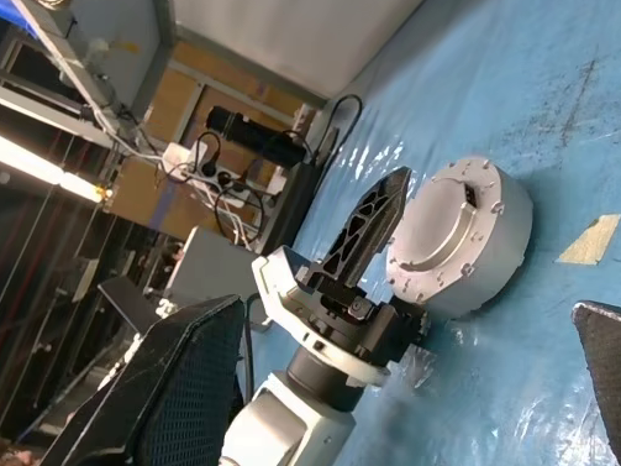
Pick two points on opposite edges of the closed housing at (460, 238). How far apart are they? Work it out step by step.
Real size: about 8.5 cm
Edges: (414, 304), (507, 173)
Size in pixels = sqrt((507 - 414)^2 + (304 - 173)^2) = 161 px
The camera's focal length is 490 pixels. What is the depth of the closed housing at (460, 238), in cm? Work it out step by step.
Depth = focal length * real size / size in pixels = 490 * 8.5 / 161 = 25.9 cm
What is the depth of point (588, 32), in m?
0.293
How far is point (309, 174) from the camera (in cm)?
92.0
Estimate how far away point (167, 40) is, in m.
1.050
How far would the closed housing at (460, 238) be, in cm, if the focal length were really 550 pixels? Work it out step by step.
Depth = focal length * real size / size in pixels = 550 * 8.5 / 161 = 29.0 cm
